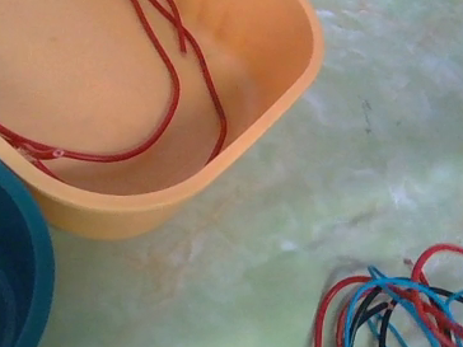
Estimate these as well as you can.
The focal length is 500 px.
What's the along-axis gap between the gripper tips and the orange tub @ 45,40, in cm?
19.5 centimetres.

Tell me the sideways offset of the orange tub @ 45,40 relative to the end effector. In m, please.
Left 0.106 metres.

